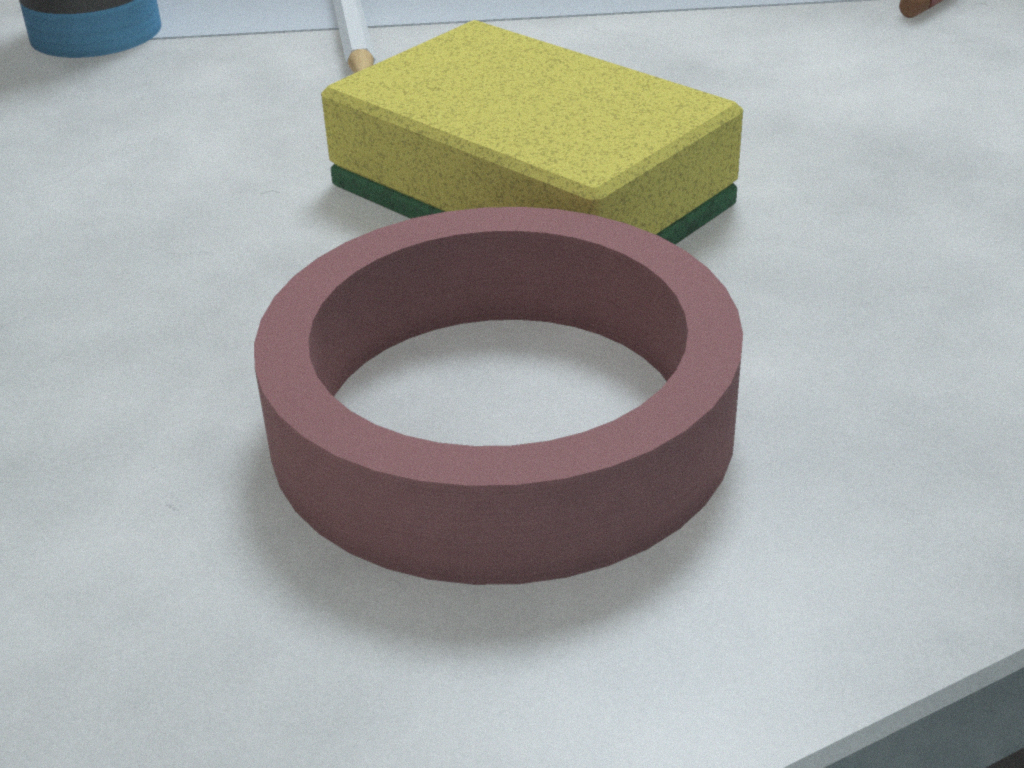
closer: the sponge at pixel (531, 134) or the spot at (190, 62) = The sponge at pixel (531, 134).
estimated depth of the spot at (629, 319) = 303 millimetres.
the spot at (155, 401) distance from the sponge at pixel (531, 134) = 110 millimetres.
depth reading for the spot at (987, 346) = 304 millimetres.
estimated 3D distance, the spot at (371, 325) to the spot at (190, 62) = 185 millimetres.
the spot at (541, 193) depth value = 318 millimetres.
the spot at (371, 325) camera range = 303 millimetres.
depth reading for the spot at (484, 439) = 283 millimetres.
